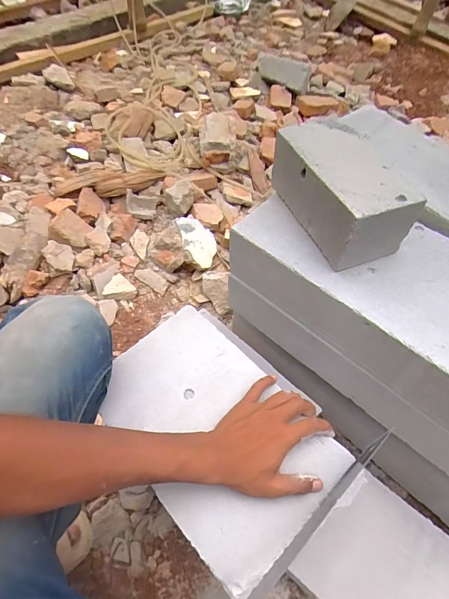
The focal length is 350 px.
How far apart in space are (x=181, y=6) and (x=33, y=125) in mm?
832

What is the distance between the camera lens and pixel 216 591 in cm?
59.5

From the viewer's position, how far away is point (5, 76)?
1174 millimetres

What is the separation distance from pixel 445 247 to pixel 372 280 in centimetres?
12.0

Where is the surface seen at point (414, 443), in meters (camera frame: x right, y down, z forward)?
(0.276, 0.209, 0.502)

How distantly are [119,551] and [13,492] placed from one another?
459mm

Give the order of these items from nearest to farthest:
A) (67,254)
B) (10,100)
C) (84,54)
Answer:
1. (67,254)
2. (10,100)
3. (84,54)

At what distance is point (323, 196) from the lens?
42.4 centimetres

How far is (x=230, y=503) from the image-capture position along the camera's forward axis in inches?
15.54

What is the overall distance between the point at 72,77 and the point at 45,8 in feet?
1.20

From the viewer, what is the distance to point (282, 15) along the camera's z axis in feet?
5.13

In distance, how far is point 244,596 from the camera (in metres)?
0.35

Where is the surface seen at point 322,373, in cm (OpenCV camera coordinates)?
(16.2, 12.1, 56.8)

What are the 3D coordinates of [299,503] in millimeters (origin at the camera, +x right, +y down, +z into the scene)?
(84, 229, 388)

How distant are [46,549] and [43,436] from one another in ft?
0.58

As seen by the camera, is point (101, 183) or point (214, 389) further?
point (101, 183)

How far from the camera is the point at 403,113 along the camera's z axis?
1354 millimetres

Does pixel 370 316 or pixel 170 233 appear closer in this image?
pixel 370 316

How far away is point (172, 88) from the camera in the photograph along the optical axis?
4.154ft

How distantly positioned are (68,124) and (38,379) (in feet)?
3.59

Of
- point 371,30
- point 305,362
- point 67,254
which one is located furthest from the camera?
point 371,30

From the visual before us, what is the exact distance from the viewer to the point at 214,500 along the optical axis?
1.302 feet

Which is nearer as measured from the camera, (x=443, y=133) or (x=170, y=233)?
(x=170, y=233)
